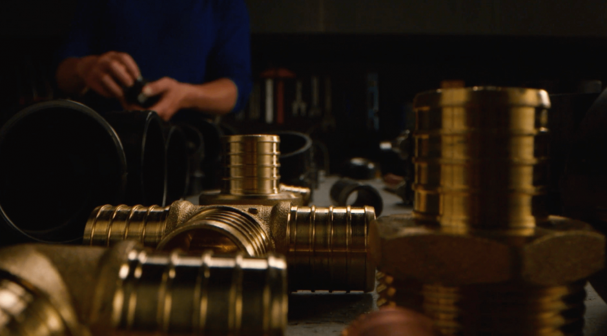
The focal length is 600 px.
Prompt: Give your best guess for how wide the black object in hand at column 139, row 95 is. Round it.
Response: 5 cm

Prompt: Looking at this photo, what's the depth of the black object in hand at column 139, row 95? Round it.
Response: 83 cm

